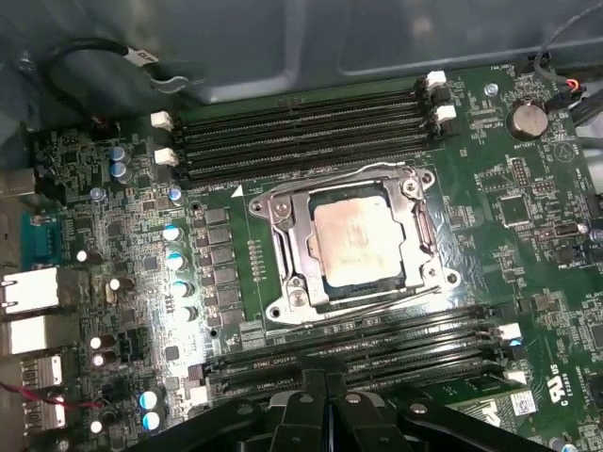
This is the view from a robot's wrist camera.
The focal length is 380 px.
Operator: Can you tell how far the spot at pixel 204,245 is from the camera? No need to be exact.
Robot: 0.20 m.
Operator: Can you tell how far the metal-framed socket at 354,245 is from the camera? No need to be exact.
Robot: 0.19 m.
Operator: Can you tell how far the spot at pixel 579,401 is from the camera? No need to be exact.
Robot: 0.19 m.
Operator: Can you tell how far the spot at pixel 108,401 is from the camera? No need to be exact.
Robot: 0.18 m.
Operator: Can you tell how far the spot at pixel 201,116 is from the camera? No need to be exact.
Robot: 0.21 m.
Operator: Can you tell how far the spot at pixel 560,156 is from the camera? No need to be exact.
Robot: 0.22 m.
